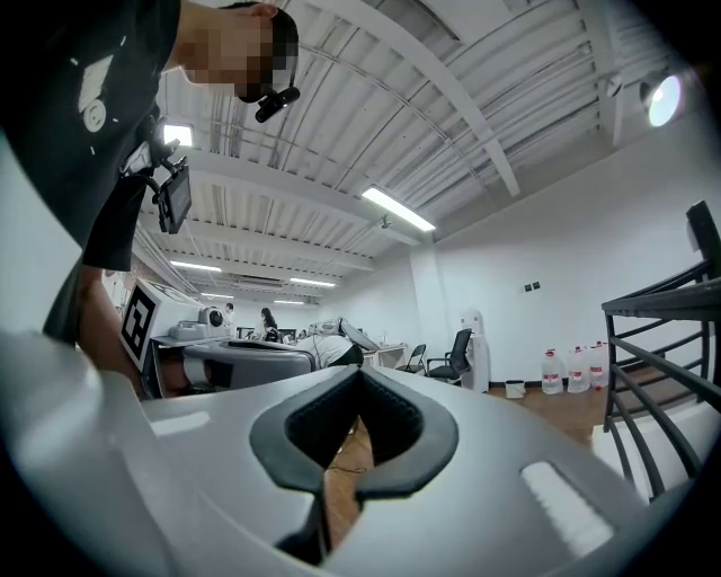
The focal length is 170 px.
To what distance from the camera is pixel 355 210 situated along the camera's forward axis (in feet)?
7.342

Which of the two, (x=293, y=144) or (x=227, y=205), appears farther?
(x=227, y=205)

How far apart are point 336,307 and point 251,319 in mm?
2335

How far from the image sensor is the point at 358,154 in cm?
165.8

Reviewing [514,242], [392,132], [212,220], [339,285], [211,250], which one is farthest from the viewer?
[339,285]

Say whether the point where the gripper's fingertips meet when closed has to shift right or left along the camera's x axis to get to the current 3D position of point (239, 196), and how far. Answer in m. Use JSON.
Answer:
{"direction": "left", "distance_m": 1.756}

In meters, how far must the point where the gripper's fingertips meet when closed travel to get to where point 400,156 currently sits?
2.245

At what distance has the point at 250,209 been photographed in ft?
7.308

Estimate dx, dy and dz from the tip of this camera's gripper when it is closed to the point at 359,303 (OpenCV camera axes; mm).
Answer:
(-51, 393, 4153)

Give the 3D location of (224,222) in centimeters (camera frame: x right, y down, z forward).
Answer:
(-239.7, -110.7, 240.2)

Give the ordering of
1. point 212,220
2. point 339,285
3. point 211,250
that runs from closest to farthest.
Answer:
1. point 212,220
2. point 211,250
3. point 339,285

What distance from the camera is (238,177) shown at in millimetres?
1433

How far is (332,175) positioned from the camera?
1.911 meters

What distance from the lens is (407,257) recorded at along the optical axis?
10.740ft

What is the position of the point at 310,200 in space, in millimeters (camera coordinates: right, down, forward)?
(-633, -1049, 1906)

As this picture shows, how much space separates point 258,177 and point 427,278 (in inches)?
109.81

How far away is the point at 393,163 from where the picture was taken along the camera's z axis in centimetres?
177.3

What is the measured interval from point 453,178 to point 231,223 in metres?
3.553

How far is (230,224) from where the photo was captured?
8.071 ft

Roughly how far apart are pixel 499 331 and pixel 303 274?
429.1cm

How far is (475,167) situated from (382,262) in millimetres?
2551

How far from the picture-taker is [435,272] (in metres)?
2.656

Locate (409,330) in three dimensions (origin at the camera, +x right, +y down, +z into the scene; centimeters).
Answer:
(86.5, 82.1, 300.6)

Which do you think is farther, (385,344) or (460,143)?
(385,344)

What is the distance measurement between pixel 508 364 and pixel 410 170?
276.6 cm

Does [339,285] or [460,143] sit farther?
[339,285]

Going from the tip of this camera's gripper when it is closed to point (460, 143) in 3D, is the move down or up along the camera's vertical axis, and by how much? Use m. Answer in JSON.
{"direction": "up", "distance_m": 1.633}
